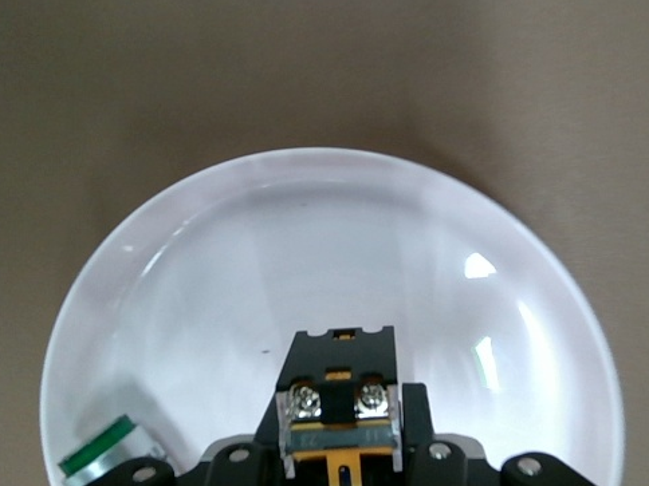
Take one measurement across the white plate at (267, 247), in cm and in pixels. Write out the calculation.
True span ≈ 16.8 cm
Opposite edges: (56, 323), (595, 321)
Span in pixels = √((595 - 56)² + (323 - 321)²) = 539 px
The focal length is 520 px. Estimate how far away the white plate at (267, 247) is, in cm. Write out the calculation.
Depth = focal length · true span / span in pixels = 520 · 16.8 / 539 = 16.2 cm
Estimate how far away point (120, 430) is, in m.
0.164
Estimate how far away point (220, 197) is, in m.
0.165
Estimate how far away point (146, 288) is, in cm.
17.5
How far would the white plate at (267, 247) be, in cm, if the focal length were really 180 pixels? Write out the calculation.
Depth = focal length · true span / span in pixels = 180 · 16.8 / 539 = 5.6 cm
